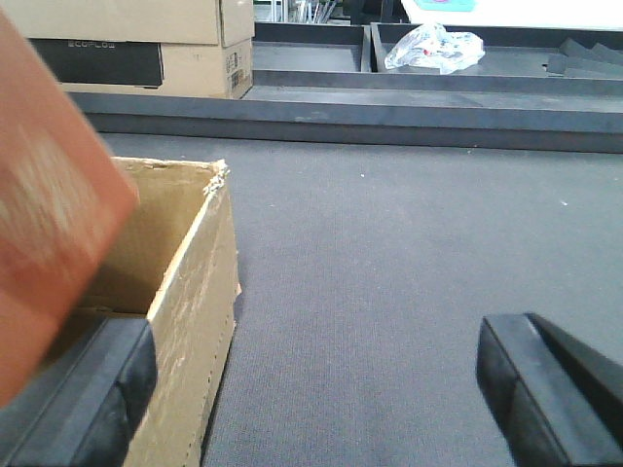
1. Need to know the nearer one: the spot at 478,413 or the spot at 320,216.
Closer: the spot at 478,413
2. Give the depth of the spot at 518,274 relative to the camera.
It's about 611 mm away.
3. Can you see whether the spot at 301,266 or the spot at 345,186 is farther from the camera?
The spot at 345,186 sits farther back.
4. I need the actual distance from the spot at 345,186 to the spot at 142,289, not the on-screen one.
The distance is about 422 mm.
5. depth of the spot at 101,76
It's roughly 901 mm from the lens.
